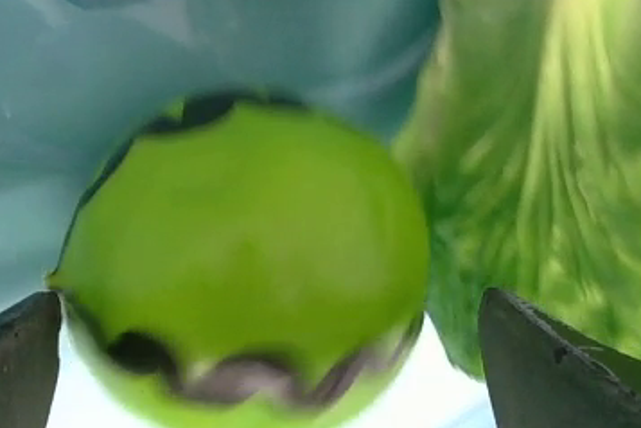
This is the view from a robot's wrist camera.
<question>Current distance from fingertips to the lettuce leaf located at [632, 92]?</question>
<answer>Approx. 9.3 cm.</answer>
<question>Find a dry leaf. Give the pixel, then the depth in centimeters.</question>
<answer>Dry leaf not found.</answer>
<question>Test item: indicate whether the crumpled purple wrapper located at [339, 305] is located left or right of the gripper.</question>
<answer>Not in the image.</answer>
